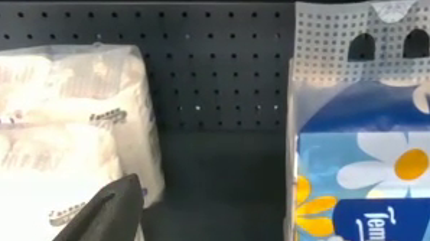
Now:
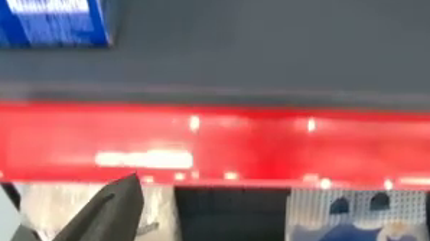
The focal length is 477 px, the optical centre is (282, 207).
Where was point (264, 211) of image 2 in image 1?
[262, 129]
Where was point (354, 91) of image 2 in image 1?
out of view
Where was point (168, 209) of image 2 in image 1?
[138, 95]
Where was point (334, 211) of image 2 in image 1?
[354, 56]
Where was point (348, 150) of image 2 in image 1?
out of view
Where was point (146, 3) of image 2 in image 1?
out of view
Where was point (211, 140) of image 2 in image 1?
out of view
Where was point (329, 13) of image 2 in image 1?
out of view
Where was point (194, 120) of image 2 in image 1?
out of view
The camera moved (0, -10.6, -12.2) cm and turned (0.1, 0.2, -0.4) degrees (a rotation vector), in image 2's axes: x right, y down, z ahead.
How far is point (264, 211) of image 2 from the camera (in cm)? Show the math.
In image 1: (262, 129)
Lens distortion: small
Without the rotation = (262, 129) rotated by (-0.1, -0.2, 0.4) degrees = (261, 130)
Parallax in y = 130 - 211 = -81 px
Pixels from centre = 130 - 207 = -77 px
Depth = (focal length * move down - pixels from centre * move ahead) / parallax = (477 * (-10.6) - (-77) * (-12.2)) / (-81) = (-5056.2 - 939.4) / (-81) = -5995.6 / (-81) = 74.0 cm
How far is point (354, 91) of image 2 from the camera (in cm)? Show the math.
In image 1: out of view, so can't triangulate
Depth ≈ 24.5 cm
